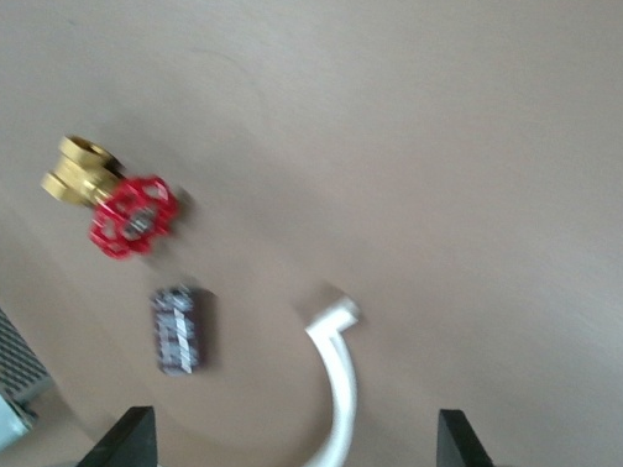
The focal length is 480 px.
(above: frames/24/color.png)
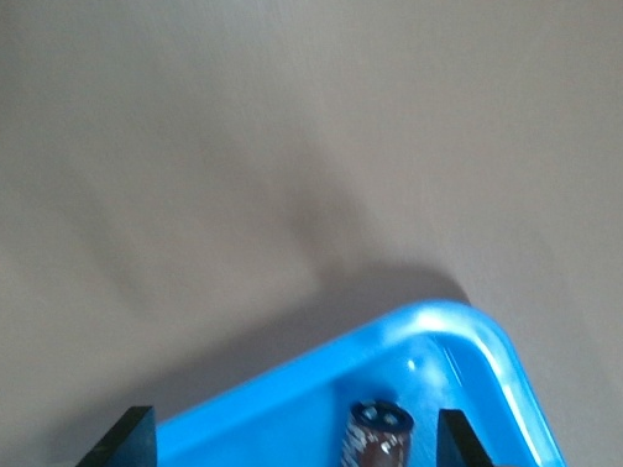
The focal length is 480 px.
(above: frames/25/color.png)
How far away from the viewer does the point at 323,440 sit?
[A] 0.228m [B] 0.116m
A

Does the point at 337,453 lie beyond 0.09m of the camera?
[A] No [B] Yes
B

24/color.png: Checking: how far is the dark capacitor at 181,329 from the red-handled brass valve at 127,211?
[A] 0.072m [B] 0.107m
A

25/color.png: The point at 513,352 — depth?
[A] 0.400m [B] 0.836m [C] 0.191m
C

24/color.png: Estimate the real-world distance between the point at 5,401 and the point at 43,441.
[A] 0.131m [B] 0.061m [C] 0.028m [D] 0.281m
B

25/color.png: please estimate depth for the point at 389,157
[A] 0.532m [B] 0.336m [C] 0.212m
C

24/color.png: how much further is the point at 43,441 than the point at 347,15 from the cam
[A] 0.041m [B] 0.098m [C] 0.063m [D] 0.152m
C

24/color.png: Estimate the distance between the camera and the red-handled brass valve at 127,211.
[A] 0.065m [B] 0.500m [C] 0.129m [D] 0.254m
D

